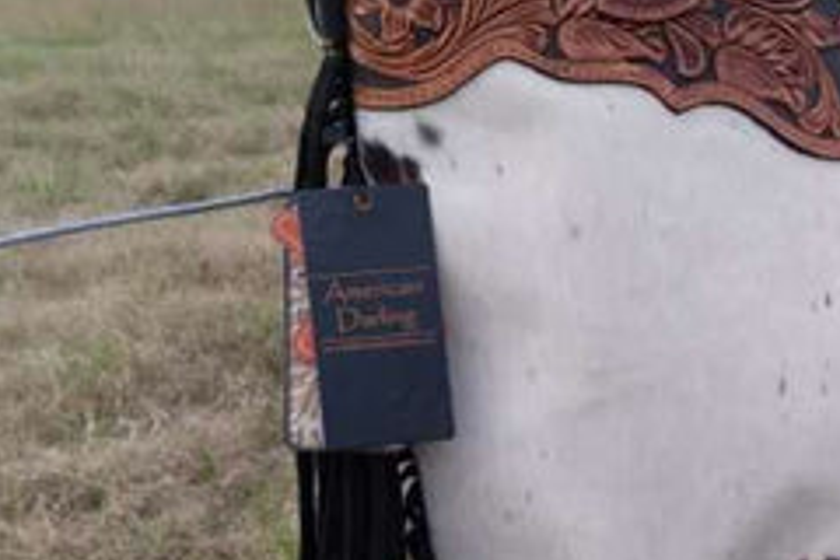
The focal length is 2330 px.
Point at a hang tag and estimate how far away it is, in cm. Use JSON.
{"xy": [362, 320], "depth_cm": 100.3}
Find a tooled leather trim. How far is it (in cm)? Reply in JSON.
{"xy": [750, 22], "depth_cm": 106.5}
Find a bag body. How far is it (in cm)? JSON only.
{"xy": [729, 302], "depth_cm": 106.0}
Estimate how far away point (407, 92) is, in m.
1.018
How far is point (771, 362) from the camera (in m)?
1.076
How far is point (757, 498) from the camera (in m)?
1.085
